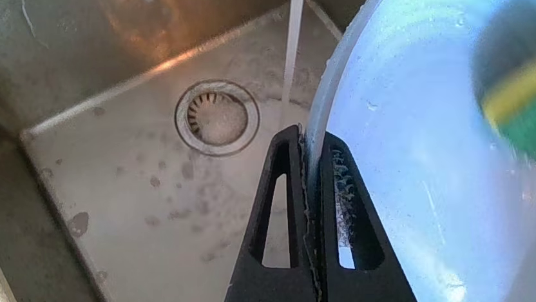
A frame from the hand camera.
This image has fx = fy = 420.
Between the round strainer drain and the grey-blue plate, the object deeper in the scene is the round strainer drain.
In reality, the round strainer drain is 11.1 cm wide.
